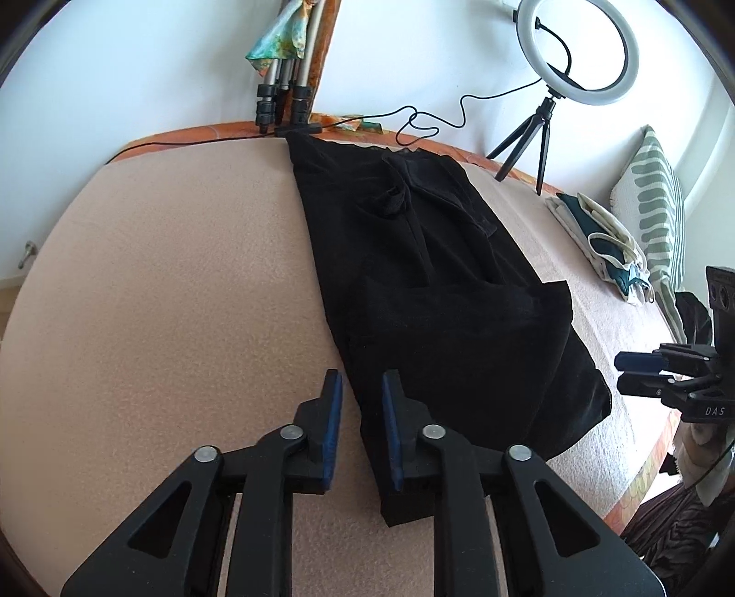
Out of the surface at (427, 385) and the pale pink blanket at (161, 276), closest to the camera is the surface at (427, 385).
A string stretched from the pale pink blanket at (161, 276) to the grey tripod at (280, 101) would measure 0.317 m.
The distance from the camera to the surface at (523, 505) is 0.045 m.
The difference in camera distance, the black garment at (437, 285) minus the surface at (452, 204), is -0.072 m.
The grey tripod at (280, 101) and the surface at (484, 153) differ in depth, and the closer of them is the grey tripod at (280, 101).
